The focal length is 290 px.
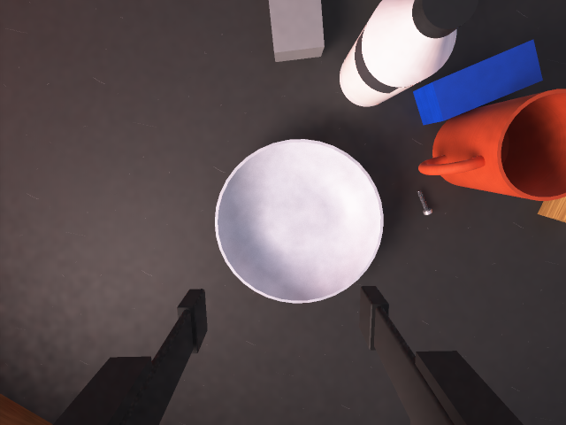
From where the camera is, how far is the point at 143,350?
1.262 ft

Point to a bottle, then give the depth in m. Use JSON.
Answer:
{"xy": [401, 47], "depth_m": 0.187}

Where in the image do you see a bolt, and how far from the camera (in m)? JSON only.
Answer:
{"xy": [426, 209], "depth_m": 0.335}

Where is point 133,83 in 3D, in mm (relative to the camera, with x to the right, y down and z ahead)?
(-164, -141, 319)

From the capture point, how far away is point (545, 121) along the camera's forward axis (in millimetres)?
268

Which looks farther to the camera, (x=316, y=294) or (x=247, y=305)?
(x=247, y=305)

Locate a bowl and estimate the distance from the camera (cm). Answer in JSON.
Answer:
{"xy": [299, 220], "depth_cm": 34.3}

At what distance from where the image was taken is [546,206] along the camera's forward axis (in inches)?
13.03

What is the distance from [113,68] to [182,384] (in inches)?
15.68

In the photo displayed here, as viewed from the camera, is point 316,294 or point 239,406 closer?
point 316,294

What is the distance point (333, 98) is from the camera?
31.9 centimetres

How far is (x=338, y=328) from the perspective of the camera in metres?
0.37

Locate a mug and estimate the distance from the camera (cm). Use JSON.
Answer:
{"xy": [521, 148], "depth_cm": 30.6}

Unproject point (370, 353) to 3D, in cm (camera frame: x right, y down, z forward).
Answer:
(11.3, 18.4, 38.1)

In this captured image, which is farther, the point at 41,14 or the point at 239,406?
the point at 239,406

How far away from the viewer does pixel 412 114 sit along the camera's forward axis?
321 mm

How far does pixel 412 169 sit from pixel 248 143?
0.19 metres

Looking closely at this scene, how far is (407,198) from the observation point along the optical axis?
34.0 centimetres

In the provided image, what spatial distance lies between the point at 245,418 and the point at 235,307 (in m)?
0.17

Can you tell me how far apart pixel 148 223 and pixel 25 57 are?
0.716 feet

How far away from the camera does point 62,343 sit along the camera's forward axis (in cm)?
38.5

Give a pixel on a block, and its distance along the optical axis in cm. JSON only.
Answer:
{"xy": [478, 84], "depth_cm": 27.4}
